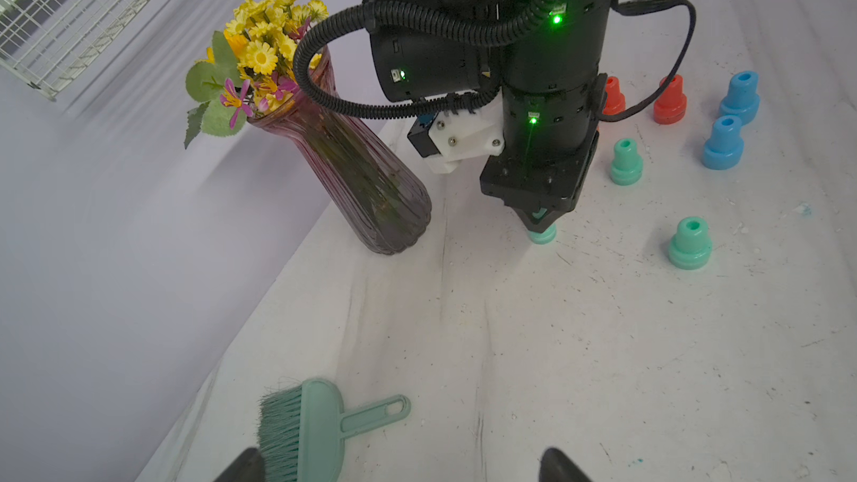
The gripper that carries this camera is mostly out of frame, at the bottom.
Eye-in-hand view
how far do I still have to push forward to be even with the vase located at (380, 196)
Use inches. Approximately 12.9 in.
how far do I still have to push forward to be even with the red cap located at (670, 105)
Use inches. Approximately 12.1 in.
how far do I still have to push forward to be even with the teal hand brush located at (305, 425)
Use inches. Approximately 8.3 in.
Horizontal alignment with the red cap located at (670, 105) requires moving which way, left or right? The answer is right.
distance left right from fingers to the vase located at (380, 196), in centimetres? 2.9 cm to the left to line up with the vase located at (380, 196).
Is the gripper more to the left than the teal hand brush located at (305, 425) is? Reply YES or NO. NO
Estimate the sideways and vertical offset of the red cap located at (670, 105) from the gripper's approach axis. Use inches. The sideways and vertical offset from the gripper's axis to the red cap located at (670, 105) is 10.0 in to the right and 2.4 in up.
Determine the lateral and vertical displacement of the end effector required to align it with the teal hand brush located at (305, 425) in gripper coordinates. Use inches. In the gripper's frame, pointing the fingers straight at the teal hand brush located at (305, 425) calls for a shift of 4.3 in to the left and 9.1 in down.
